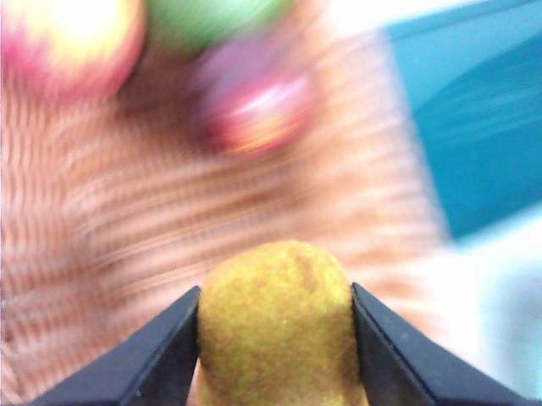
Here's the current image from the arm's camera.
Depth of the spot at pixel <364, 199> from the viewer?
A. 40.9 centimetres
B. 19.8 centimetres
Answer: B. 19.8 centimetres
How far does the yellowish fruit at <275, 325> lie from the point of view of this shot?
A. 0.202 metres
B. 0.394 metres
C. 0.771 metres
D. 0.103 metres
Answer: D. 0.103 metres
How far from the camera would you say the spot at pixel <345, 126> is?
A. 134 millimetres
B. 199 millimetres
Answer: B. 199 millimetres
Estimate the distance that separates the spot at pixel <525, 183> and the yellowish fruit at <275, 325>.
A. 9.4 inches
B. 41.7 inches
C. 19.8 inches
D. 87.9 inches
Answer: A. 9.4 inches
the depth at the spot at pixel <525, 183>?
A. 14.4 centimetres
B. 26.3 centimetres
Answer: B. 26.3 centimetres
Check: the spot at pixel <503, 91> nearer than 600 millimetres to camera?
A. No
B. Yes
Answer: B. Yes
